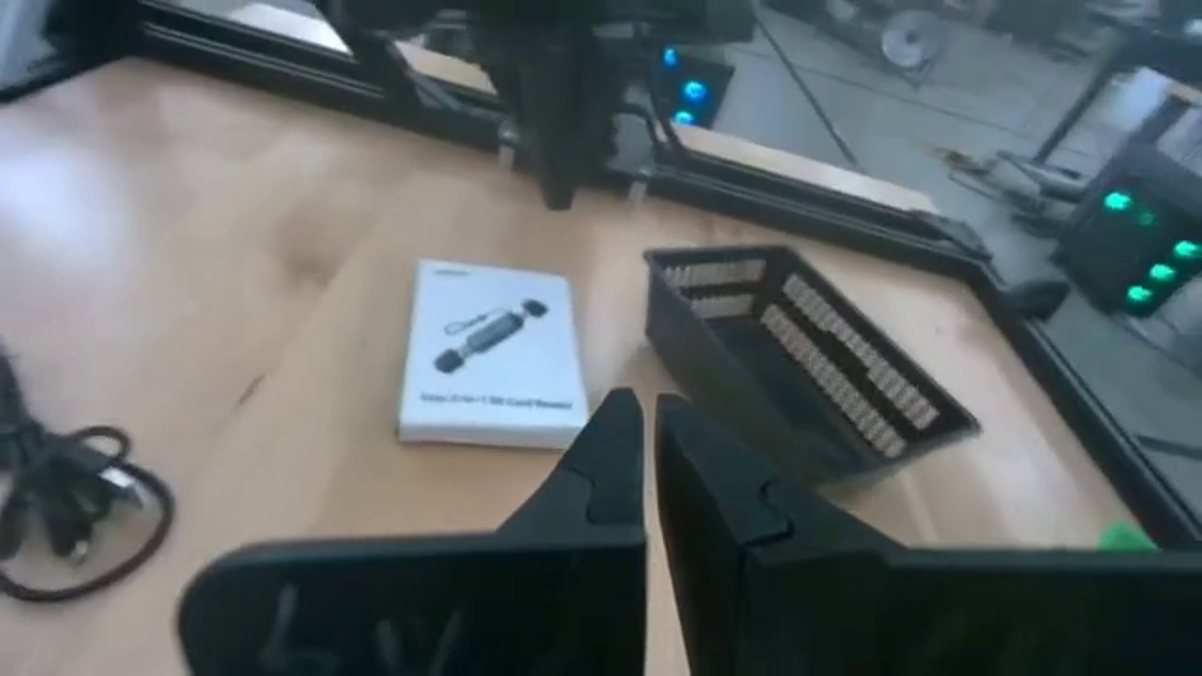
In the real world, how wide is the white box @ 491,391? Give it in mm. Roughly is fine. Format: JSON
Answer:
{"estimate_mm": 81}
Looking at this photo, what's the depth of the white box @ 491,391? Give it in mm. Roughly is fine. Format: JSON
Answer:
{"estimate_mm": 279}
